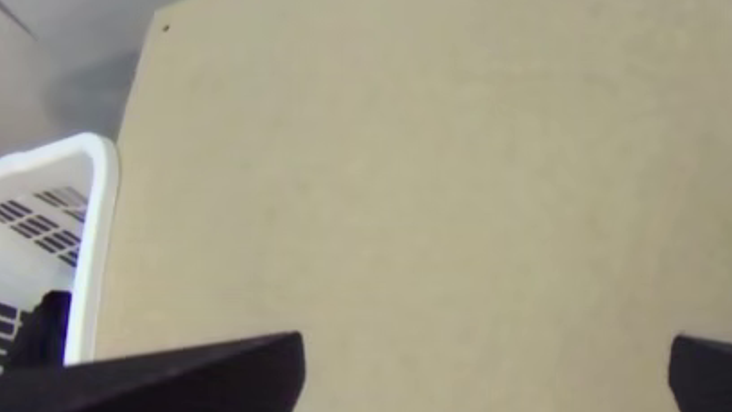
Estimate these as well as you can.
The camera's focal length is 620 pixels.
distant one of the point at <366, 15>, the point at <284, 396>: point at <366, 15>
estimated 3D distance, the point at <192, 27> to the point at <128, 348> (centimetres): 25.5
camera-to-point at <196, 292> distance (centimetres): 37.6
